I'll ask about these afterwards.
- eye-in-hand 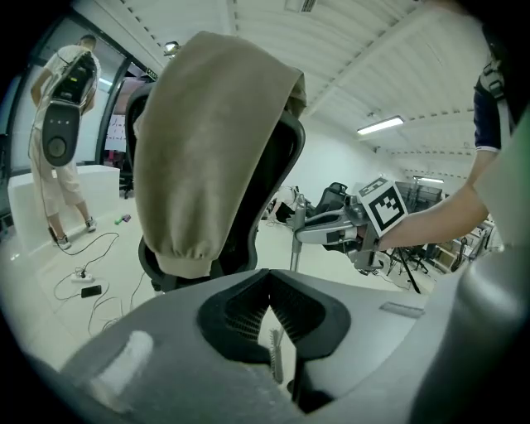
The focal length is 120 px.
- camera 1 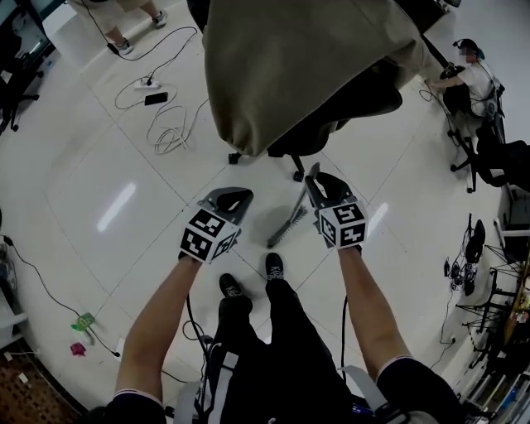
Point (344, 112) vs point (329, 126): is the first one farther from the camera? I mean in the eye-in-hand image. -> no
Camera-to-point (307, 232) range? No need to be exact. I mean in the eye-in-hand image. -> approx. 22 cm
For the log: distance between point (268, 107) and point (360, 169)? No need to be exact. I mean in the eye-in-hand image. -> approx. 425 cm
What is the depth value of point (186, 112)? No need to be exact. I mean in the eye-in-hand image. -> approx. 13 cm
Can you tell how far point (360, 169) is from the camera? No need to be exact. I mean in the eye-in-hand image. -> approx. 316 cm
